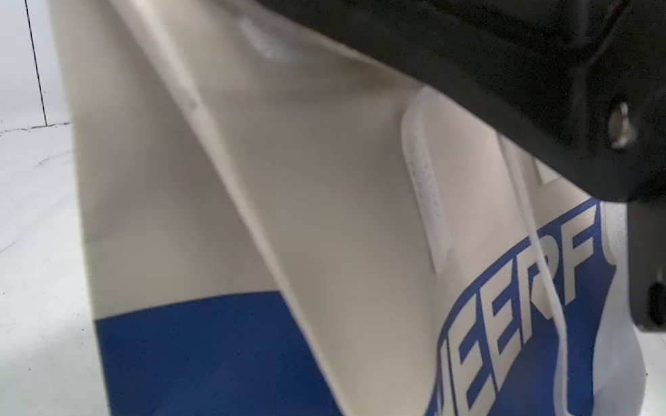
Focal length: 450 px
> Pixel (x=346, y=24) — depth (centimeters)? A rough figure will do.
About 7 cm from the camera.
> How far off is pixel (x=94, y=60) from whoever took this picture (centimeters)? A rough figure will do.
Around 8 cm.
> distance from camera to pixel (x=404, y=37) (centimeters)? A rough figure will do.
Somewhere near 7 cm.
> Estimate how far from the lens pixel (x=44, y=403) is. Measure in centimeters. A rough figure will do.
Approximately 29 cm.
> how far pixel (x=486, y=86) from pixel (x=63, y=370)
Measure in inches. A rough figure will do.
It comes to 13 in.
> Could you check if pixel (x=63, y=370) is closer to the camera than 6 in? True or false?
False
